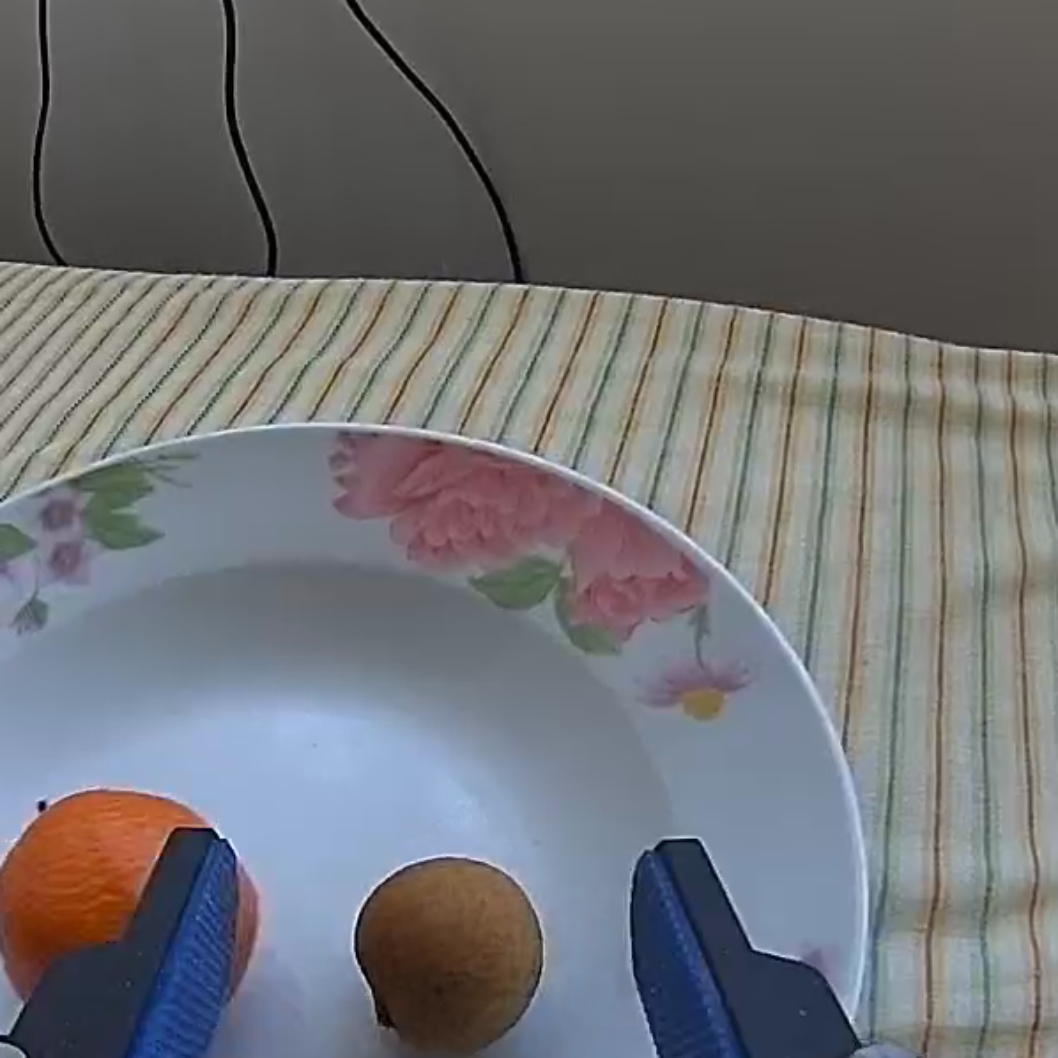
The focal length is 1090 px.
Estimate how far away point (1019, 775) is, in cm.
17.4
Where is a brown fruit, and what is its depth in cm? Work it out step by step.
Position in the image: (452, 942)
Opposite edges: (369, 984), (539, 925)
Size in pixels = √((539 − 369)² + (984 − 925)²) = 180 px
True size ≈ 2.3 cm
Depth = focal length × true size ÷ size in pixels = 1090 × 2.3 ÷ 180 = 13.9 cm
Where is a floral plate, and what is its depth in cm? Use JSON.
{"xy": [374, 646], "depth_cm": 19.4}
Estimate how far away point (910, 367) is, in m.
0.25
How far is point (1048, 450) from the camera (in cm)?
22.8
